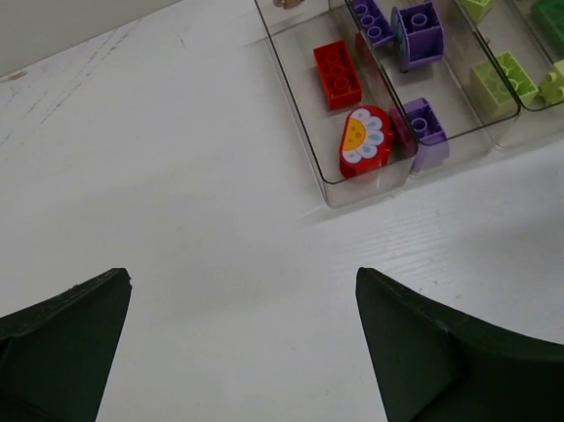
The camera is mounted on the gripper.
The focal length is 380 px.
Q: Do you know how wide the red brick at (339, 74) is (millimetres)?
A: Best guess: 34 mm.
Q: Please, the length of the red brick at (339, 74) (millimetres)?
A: Somewhere around 69 mm.
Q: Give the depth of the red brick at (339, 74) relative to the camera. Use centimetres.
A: I'd estimate 37 cm.
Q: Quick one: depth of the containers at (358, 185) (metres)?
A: I'd say 0.32 m.
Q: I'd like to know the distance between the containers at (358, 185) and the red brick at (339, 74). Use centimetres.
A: The distance is about 13 cm.
